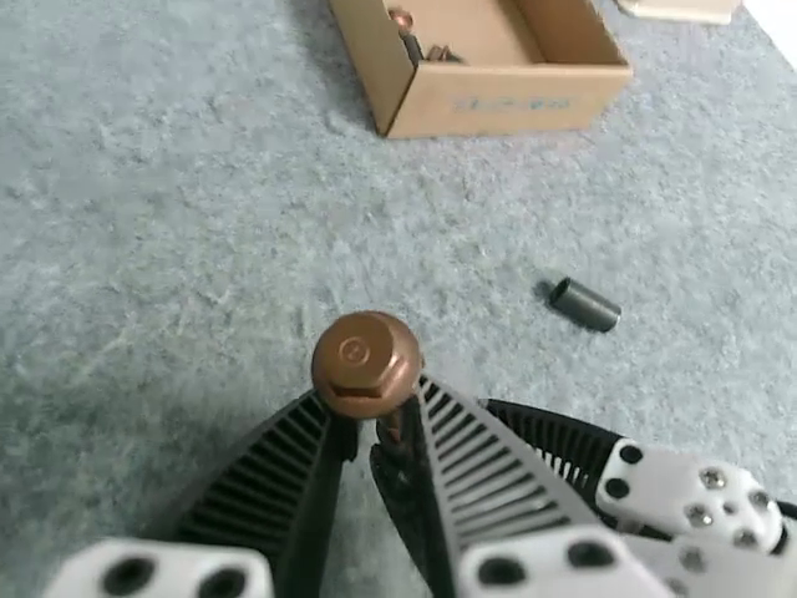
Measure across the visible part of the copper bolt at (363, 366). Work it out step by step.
Actual size ≈ 2.2 cm
Opposite edges: (321, 398), (410, 331)
Size in pixels = √((410 - 321)² + (398 - 331)²) = 111 px
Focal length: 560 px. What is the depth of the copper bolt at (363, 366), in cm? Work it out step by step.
Depth = focal length · actual size / size in pixels = 560 · 2.2 / 111 = 11.1 cm
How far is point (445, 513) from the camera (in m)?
0.08
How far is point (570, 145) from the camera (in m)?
0.27
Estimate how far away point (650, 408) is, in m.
0.24
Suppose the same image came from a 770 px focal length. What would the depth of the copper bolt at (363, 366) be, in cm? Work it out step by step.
Depth = focal length · actual size / size in pixels = 770 · 2.2 / 111 = 15.3 cm
